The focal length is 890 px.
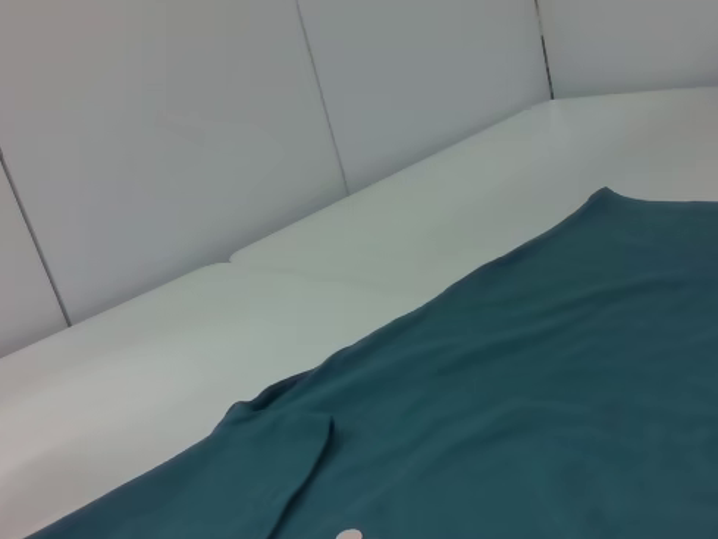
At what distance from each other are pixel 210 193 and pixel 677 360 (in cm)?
62.0

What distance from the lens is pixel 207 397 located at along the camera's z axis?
2.178 ft

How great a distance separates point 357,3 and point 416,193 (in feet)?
0.829

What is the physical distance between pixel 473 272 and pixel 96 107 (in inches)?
17.40

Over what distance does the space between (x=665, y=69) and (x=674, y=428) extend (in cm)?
80.1

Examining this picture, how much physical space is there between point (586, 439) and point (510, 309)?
0.195 m

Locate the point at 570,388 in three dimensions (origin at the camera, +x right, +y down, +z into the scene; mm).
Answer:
(125, 71, 529)

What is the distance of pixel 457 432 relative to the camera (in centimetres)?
51.5

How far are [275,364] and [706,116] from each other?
0.604 meters

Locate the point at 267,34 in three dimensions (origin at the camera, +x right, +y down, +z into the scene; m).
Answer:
(-0.105, -0.271, 1.032)

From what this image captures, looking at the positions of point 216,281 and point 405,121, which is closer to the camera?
point 216,281

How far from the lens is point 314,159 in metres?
1.096

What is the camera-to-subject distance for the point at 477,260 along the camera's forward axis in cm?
77.8

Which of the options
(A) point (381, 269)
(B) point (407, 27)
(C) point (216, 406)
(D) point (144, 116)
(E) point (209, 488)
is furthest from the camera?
(B) point (407, 27)

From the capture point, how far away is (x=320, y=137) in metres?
1.096

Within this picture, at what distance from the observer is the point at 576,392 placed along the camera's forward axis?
0.522 meters

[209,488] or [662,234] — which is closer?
[209,488]

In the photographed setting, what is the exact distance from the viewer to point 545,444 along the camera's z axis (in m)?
0.480

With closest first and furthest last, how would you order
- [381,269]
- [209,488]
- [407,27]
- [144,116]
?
[209,488], [381,269], [144,116], [407,27]

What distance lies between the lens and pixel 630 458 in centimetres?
45.1

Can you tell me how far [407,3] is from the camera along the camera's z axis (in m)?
1.144

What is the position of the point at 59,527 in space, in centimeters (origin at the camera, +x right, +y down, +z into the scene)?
(-18.0, 15.6, 53.8)

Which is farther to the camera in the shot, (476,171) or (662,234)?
(476,171)
